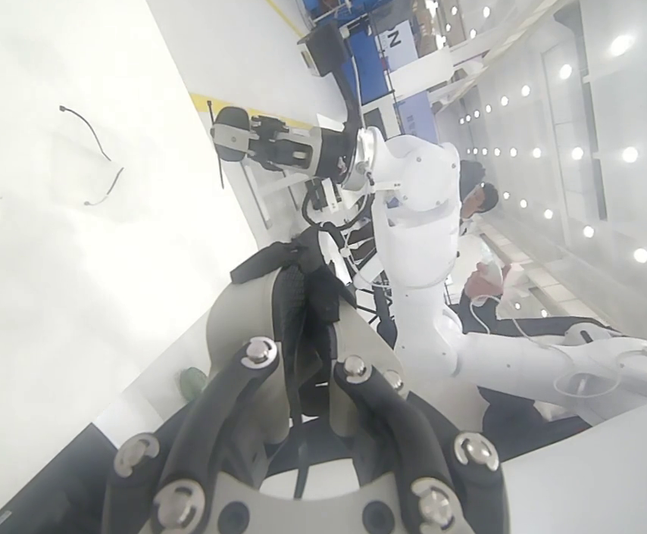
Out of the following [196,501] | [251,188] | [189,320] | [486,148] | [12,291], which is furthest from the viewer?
[486,148]

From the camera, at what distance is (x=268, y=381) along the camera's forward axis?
0.09m

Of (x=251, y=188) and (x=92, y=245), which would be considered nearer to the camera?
(x=92, y=245)

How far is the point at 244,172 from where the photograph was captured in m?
2.31

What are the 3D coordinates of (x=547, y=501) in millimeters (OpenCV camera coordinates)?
(205, 216, 308)

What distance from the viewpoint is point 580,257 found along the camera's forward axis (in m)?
5.63

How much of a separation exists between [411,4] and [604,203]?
4.04m

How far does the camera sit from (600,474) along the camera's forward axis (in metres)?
0.31

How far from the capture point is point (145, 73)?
1.891 feet

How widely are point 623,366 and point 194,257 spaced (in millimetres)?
654

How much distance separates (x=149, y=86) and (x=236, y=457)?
26.34 inches

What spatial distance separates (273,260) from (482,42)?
24.565 feet

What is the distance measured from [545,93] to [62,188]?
720.0 centimetres

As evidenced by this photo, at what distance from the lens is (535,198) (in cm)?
627.0

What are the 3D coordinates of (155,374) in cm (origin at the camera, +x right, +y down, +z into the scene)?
(-62.2, 40.1, 121.7)

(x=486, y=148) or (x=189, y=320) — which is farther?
(x=486, y=148)

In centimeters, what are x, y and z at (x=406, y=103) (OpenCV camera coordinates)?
(138.4, -273.1, 583.9)

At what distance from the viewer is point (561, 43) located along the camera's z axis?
205.70 inches

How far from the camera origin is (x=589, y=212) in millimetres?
5382

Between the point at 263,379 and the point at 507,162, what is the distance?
7631 millimetres

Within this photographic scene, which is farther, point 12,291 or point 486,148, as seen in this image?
point 486,148

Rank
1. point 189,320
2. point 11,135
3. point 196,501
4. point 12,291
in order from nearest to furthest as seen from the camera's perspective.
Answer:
point 196,501
point 12,291
point 11,135
point 189,320

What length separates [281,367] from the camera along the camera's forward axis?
9.7 cm
